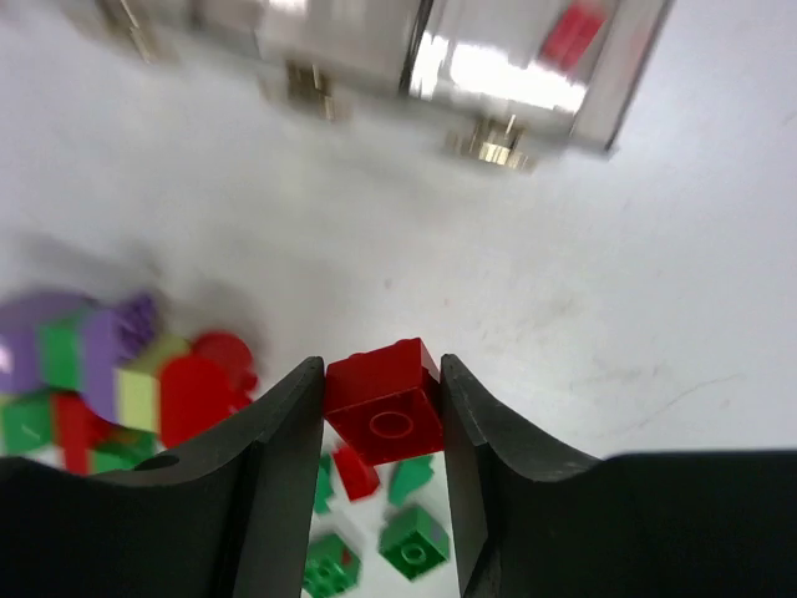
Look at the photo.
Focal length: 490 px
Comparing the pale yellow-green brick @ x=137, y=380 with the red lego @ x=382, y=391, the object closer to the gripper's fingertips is the red lego.
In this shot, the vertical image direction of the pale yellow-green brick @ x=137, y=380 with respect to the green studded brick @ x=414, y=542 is up.
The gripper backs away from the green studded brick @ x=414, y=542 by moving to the left.
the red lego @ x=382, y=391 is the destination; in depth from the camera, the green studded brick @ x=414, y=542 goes closer
